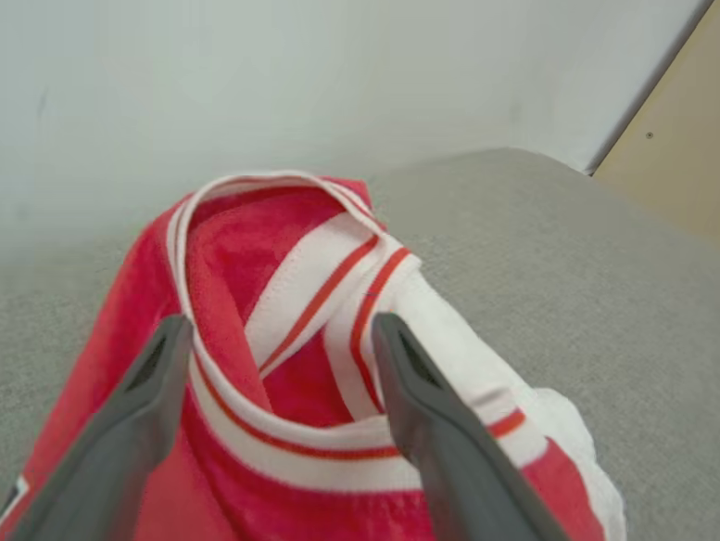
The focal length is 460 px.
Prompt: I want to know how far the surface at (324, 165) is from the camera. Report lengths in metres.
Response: roughly 0.540 metres

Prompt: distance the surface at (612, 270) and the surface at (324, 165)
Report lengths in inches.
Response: roughly 12.2 inches

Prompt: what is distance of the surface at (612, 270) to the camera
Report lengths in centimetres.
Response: roughly 35.0 centimetres

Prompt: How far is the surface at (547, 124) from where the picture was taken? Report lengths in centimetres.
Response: roughly 87.4 centimetres

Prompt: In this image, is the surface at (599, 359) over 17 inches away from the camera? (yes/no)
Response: no

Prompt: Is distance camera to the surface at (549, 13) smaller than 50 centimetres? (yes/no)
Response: no

